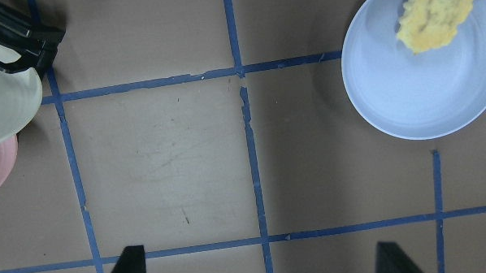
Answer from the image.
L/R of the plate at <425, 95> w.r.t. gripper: Right
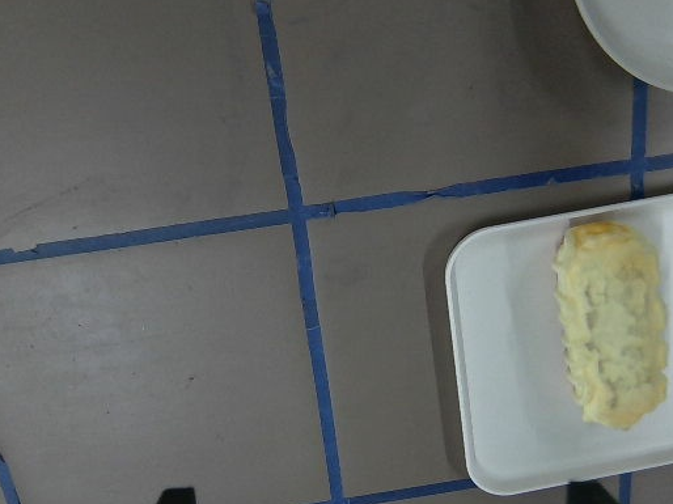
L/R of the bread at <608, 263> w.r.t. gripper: Right
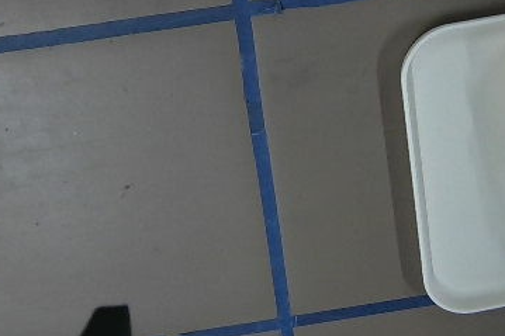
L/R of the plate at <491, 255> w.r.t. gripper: Right
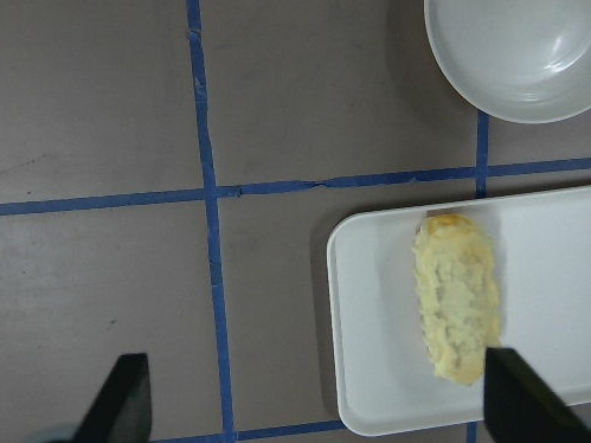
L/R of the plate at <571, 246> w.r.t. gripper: Right
